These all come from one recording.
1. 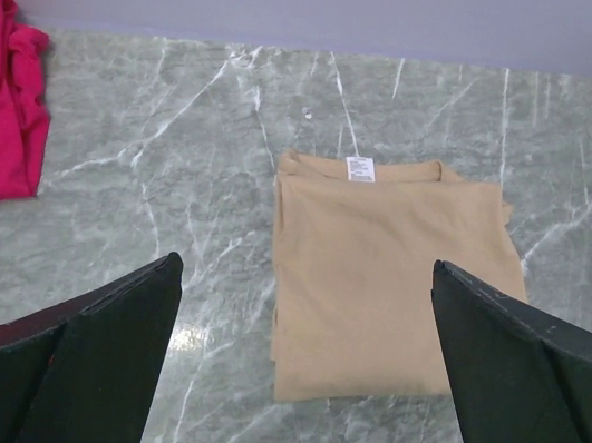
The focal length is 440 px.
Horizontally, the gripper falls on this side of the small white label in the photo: left
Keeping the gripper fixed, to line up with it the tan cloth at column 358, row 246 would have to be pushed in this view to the left.
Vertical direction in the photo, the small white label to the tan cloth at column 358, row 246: down.
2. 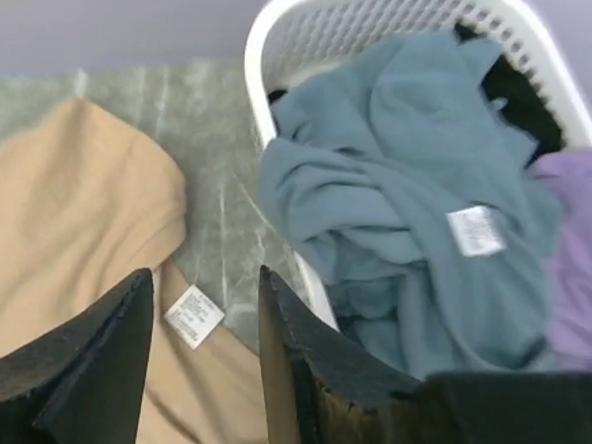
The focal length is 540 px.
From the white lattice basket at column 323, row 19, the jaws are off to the left as seen in the photo.
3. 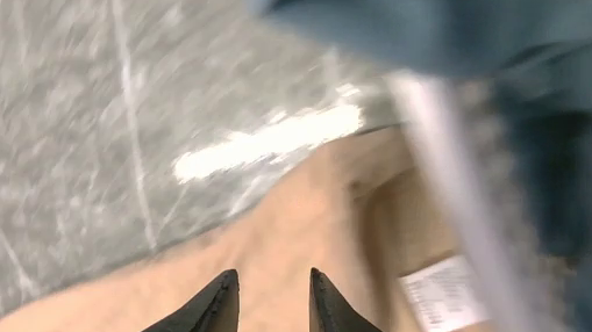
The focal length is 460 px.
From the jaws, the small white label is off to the right as seen in the photo.
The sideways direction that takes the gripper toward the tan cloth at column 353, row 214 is right.
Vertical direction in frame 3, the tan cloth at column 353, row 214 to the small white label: down.
